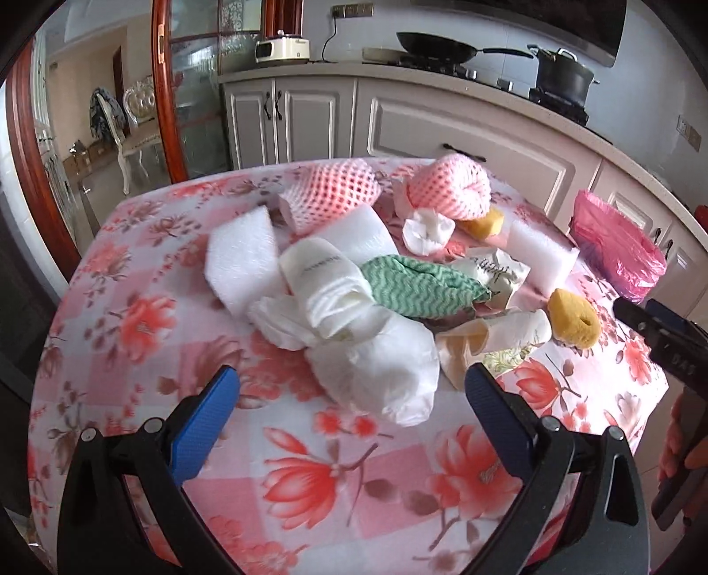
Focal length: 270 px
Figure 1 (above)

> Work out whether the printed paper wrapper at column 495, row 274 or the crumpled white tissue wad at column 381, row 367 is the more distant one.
That would be the printed paper wrapper.
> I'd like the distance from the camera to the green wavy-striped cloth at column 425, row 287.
Roughly 19 cm from the viewpoint.
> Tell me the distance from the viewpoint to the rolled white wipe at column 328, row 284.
Estimated at 15 cm.
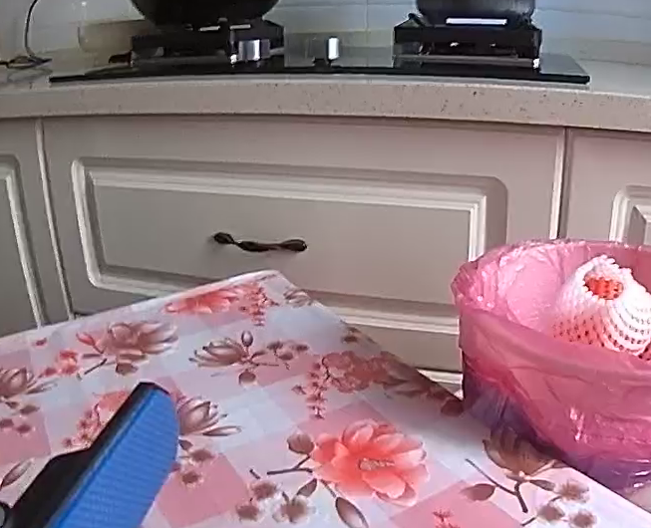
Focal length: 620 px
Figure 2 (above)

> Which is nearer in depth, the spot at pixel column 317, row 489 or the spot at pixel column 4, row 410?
The spot at pixel column 317, row 489, I think.
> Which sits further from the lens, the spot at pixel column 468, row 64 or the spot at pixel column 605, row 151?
The spot at pixel column 468, row 64 is deeper.
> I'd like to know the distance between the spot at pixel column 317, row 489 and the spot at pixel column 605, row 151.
Estimated: 48 cm.
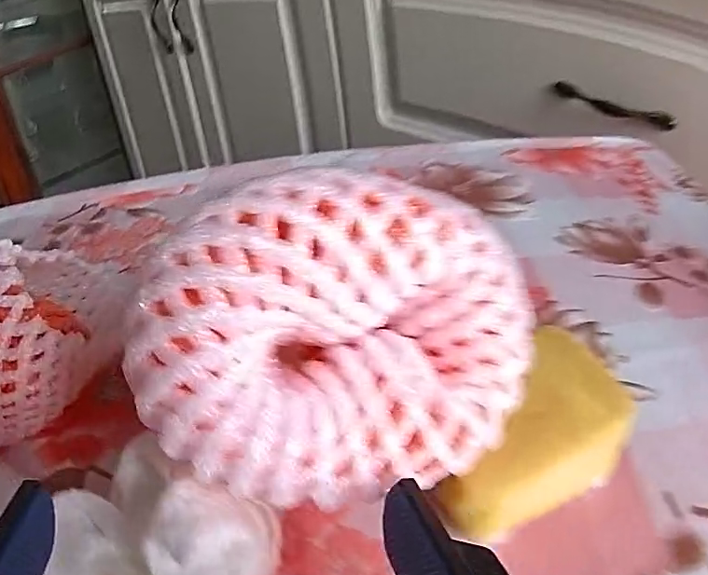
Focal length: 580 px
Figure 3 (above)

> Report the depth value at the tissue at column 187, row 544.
Close to 12 cm.
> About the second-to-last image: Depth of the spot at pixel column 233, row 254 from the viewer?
83 cm from the camera.
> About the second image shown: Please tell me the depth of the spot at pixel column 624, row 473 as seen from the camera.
Close to 36 cm.
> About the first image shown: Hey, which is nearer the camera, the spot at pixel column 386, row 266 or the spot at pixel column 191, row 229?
The spot at pixel column 386, row 266 sits closer.
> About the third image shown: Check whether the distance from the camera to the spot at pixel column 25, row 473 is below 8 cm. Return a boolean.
false
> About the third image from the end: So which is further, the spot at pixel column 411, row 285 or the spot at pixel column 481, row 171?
The spot at pixel column 481, row 171 is the more distant one.
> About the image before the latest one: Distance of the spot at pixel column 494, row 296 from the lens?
Close to 50 cm.
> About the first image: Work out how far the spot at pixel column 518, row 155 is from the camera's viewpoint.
It's about 56 cm away.
